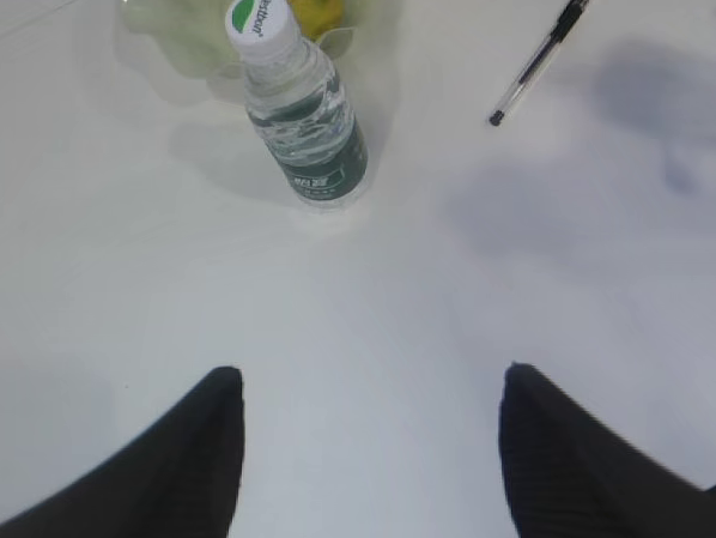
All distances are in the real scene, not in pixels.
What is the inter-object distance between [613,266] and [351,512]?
23.1 cm

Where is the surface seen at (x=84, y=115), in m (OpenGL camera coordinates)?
(-0.228, 0.128, -0.493)

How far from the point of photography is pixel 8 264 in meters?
0.463

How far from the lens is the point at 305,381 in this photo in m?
0.400

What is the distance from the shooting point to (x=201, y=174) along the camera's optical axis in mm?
459

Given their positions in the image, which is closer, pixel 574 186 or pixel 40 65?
pixel 574 186

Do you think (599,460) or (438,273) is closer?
(599,460)

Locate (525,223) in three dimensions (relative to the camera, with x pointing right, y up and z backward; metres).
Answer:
(0.116, 0.032, -0.407)

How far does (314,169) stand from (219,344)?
0.146 m

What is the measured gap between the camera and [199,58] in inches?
18.07

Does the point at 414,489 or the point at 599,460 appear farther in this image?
the point at 414,489

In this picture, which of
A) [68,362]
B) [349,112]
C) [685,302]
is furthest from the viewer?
[68,362]

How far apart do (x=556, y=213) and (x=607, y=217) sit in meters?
0.033

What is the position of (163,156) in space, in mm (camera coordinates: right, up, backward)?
(-155, 90, -469)

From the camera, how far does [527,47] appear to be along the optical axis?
1.465 feet

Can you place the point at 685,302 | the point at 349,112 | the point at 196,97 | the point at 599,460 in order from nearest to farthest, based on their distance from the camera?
the point at 599,460
the point at 349,112
the point at 685,302
the point at 196,97

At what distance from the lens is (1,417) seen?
0.428m

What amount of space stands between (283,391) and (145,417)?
98 millimetres

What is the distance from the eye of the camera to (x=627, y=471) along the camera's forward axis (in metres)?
0.080

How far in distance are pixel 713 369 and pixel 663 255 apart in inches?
2.97

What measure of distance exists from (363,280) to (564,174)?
160 millimetres

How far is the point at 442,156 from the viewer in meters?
0.432

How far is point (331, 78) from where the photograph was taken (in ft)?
1.031
